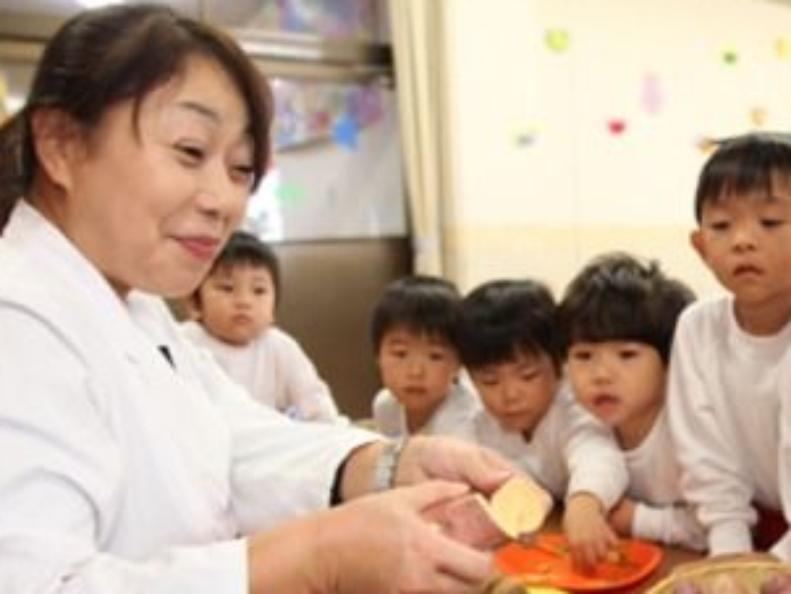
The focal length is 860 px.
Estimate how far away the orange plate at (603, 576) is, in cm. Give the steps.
Opposite edges: (495, 553), (657, 570)
True size ≈ 23.9 cm
Size in the image = √((657 − 495)² + (570 − 553)²) = 163 px
Distance from the camera = focal length × true size ÷ size in the image = 860 × 23.9 ÷ 163 = 126.1 cm
